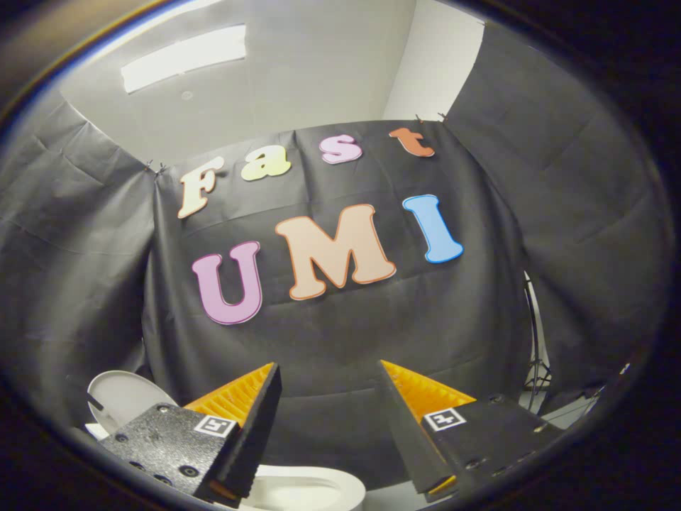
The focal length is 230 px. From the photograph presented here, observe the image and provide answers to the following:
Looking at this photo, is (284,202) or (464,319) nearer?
(464,319)

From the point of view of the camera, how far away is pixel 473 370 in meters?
0.555

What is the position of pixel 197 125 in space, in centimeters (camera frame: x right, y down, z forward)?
(-127.5, -138.3, 142.2)

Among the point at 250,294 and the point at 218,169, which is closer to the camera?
the point at 250,294

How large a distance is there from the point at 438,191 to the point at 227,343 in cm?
99.2

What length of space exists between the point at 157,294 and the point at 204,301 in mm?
263

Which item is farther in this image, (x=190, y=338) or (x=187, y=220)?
(x=187, y=220)

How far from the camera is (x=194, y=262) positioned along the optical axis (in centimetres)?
74.7

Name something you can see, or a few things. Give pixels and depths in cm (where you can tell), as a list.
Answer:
- black cloth wall [338,334]: 62.4 cm
- lid [121,397]

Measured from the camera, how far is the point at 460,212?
78.3cm

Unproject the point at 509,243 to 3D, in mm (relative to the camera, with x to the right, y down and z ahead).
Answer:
(707, -65, 756)

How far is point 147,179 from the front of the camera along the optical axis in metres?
0.911

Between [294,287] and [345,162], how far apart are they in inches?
24.02

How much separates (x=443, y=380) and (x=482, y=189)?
0.900 m

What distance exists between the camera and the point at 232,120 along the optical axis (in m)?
1.528

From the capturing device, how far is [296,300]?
670 millimetres

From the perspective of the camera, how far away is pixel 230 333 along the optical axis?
632 mm

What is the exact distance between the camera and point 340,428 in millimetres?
491
